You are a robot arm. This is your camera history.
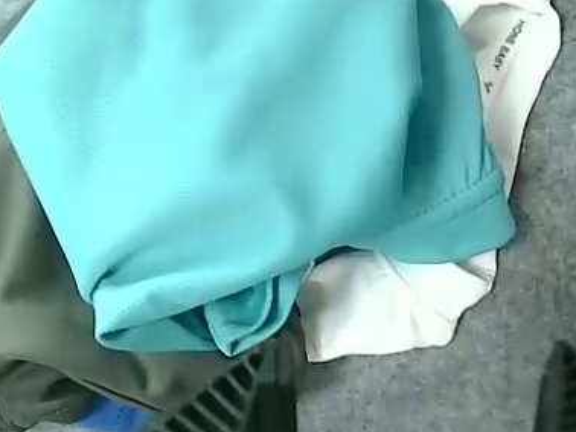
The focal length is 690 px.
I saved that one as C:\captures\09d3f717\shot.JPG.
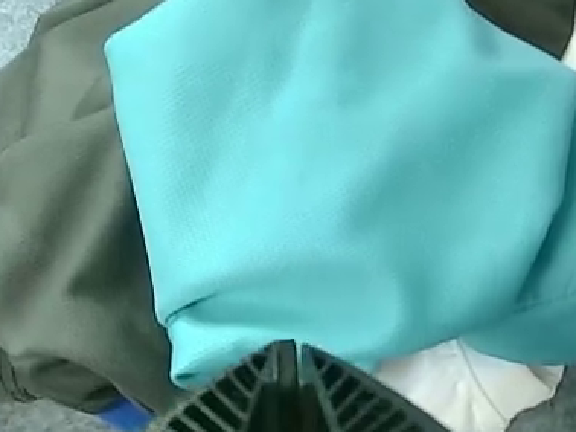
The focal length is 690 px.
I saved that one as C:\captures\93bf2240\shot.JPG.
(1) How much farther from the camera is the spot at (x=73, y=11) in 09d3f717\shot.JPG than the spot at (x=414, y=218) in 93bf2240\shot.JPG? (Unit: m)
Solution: 0.041 m
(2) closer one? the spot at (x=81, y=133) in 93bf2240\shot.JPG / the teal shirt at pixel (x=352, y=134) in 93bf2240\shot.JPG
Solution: The teal shirt at pixel (x=352, y=134) in 93bf2240\shot.JPG
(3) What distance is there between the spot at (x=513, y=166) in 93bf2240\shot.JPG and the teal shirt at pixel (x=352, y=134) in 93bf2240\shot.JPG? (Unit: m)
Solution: Approx. 0.049 m
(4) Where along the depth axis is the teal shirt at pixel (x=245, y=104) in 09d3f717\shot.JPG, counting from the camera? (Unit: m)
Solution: Approx. 0.217 m
